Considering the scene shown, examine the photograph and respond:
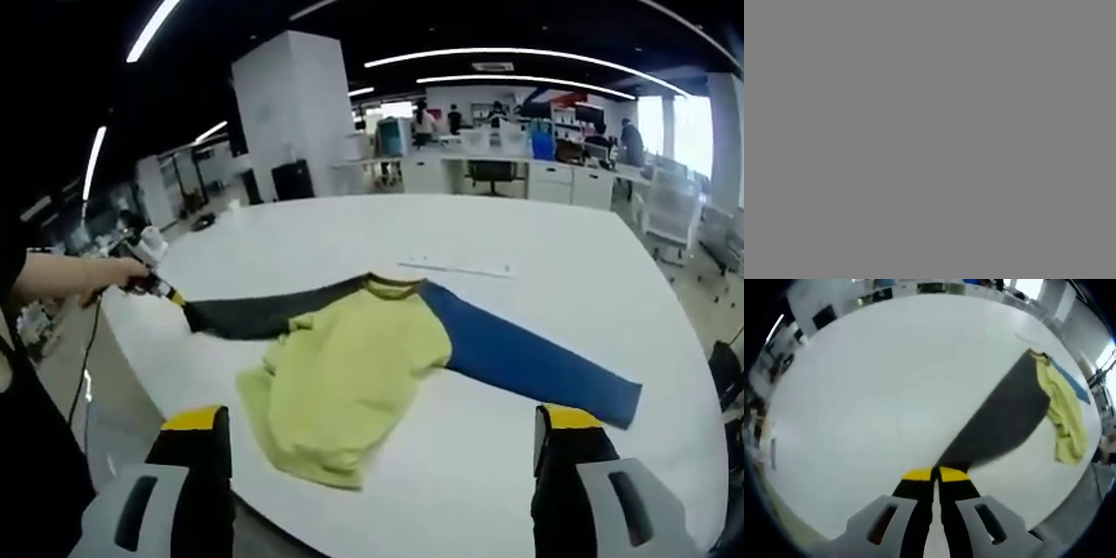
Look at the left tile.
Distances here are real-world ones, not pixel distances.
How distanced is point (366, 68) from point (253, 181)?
3.439 metres

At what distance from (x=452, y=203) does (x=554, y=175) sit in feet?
5.096

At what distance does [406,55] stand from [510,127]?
11.210 feet

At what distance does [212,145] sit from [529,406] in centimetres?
663.5

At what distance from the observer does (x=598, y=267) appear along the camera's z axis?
494mm

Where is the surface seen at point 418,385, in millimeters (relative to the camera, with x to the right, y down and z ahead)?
(63, 148, 356)

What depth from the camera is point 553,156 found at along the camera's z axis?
1.808 meters

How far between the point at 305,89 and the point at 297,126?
44.6cm

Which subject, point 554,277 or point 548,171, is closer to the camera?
point 554,277

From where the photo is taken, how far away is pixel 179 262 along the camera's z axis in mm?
1035

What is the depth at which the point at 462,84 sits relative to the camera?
501.1cm

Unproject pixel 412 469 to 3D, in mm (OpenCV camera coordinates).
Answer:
(44, 216, 253)

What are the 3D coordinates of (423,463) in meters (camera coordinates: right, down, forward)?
(0.057, 0.210, 0.258)

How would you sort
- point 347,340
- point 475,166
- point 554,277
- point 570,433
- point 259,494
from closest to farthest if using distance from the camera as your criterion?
point 570,433
point 259,494
point 347,340
point 554,277
point 475,166

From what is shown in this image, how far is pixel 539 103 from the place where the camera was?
4.140m

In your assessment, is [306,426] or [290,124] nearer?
[306,426]

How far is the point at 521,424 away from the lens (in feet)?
0.874

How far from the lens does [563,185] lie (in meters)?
1.785

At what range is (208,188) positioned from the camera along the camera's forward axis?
16.404ft

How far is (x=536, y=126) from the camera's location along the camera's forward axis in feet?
13.779

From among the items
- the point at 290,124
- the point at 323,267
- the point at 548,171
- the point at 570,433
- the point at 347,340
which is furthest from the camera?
the point at 290,124

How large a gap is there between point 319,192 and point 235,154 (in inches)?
58.54
